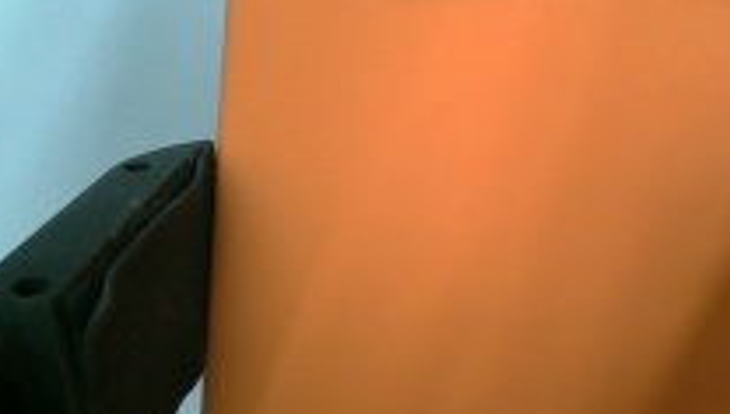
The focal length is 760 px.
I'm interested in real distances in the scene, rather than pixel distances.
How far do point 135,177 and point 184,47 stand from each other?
134mm

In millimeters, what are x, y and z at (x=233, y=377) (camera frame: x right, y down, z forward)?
(-14, 18, 86)

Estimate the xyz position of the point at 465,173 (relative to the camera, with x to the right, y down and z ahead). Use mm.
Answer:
(11, -4, 84)

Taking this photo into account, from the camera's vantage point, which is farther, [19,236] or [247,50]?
[19,236]

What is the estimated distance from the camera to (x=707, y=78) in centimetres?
8.2

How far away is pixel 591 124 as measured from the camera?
0.272 feet

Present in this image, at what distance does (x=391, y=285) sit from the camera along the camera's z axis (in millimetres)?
84

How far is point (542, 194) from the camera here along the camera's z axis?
8.3cm

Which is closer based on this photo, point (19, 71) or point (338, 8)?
point (338, 8)

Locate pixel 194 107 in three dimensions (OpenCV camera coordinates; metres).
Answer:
(-0.044, -0.027, 0.208)

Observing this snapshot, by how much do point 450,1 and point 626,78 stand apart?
0.022m

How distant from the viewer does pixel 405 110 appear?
8.5 centimetres

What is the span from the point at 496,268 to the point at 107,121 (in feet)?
0.494

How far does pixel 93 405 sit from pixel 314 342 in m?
0.025

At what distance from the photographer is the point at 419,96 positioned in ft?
0.280

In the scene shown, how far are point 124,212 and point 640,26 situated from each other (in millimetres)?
58

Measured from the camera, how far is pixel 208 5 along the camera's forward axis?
8.32 inches

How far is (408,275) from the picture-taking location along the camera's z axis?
3.30 inches

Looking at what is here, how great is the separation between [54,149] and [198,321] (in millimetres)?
137

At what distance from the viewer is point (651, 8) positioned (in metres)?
0.083
